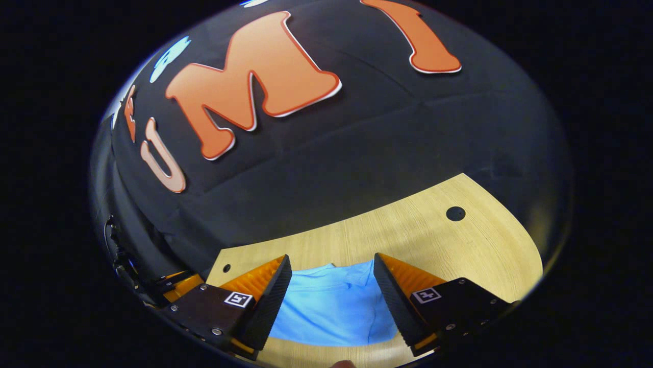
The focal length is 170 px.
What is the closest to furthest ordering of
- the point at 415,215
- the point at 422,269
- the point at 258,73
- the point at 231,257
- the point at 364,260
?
the point at 258,73, the point at 422,269, the point at 364,260, the point at 415,215, the point at 231,257

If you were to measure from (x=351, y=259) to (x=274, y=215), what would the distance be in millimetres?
257

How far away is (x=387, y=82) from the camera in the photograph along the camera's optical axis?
229 millimetres

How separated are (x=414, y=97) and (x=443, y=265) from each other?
385 mm

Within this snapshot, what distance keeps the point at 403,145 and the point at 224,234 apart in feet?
2.251

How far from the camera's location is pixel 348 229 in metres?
0.447

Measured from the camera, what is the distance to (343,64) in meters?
0.207

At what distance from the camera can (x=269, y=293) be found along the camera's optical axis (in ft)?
0.258

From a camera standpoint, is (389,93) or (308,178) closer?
(389,93)

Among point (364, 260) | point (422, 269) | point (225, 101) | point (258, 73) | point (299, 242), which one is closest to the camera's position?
point (258, 73)

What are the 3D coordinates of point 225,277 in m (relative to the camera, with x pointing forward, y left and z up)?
(0.438, 0.386, -0.382)

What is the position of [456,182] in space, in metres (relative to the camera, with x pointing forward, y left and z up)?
(0.389, -0.395, 0.021)

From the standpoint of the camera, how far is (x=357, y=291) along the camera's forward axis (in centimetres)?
26.3

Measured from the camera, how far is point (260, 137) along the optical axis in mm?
291

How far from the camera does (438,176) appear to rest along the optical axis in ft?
1.315

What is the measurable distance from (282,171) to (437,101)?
396 mm

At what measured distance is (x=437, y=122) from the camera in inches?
11.16

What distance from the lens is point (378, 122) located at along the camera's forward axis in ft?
0.947

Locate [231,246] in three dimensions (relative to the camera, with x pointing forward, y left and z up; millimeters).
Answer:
(591, 422, -291)

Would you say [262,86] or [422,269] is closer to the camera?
[262,86]

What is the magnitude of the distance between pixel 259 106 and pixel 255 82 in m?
0.055

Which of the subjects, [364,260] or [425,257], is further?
[364,260]

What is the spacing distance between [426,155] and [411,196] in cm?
15.1
